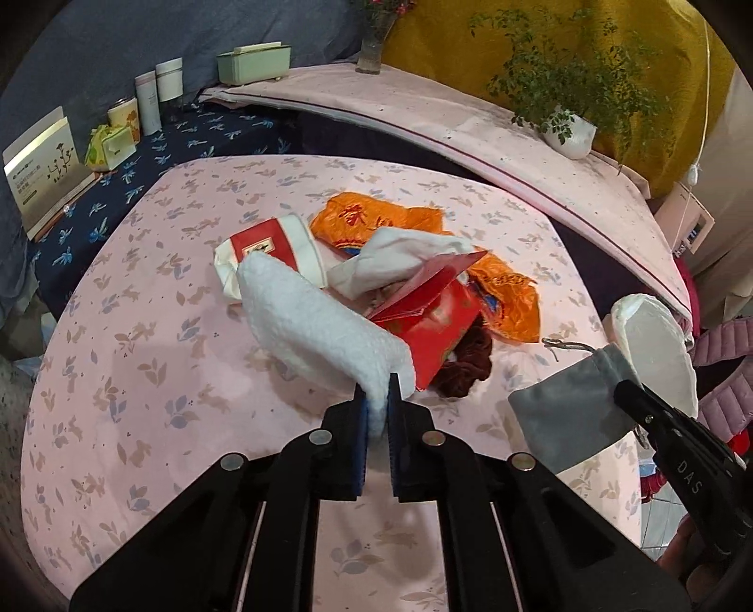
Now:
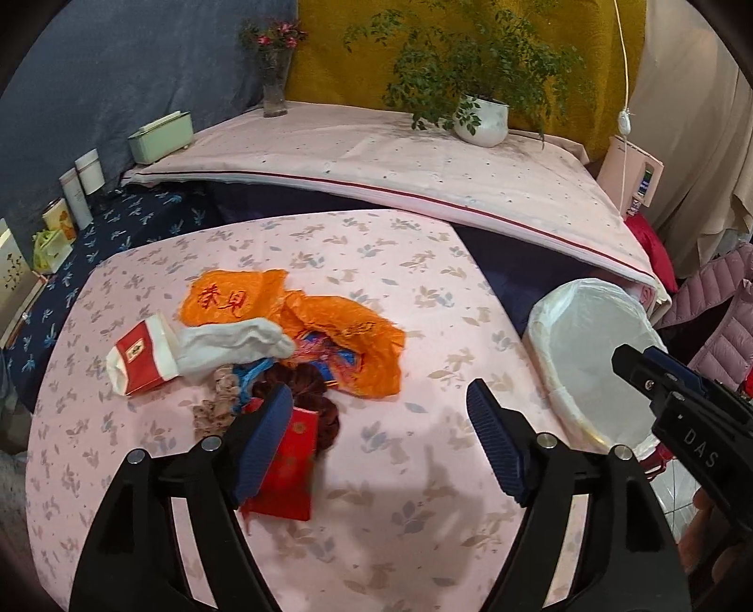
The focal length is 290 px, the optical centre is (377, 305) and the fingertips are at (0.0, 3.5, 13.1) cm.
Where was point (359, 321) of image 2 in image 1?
[508, 274]
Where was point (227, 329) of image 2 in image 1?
[434, 238]
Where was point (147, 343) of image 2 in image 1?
[279, 244]
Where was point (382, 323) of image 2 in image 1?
[524, 281]
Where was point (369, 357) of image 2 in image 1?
[512, 307]
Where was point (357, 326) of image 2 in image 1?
[508, 277]
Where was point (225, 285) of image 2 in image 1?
[371, 208]
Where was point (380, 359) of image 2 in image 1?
[522, 311]
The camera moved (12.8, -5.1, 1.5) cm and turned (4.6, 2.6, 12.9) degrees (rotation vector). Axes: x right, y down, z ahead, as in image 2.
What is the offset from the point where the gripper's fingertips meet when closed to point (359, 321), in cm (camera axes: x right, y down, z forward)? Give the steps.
Match in image 1: (508, 274)
Lens distortion: too large to triangulate
Depth ≈ 26.9 cm
Right of the camera = (x − centre x) × depth / focal length = (359 − 377) × 26.9 / 290 = -1.7 cm
Down from the camera = (y − centre y) × depth / focal length = (321 − 305) × 26.9 / 290 = 1.5 cm
Offset = (right, down, depth) − fingertips = (-1.7, 1.5, 26.9) − (0.0, 3.5, 13.1) = (-1.7, -2.0, 13.8) cm
If I closed now, would that point be between the fingertips? no
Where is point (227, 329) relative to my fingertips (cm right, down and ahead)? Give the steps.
Match in image 1: (434, 238)
Lens distortion: too large to triangulate
Depth ≈ 19.0 cm
Right of the camera ≈ -10.9 cm
Down from the camera ≈ 1.7 cm
Offset = (right, down, depth) − fingertips = (-10.9, 1.7, 19.0) − (0.0, 3.5, 13.1) = (-10.9, -1.8, 5.9) cm
If I closed now, would that point be between the fingertips? no
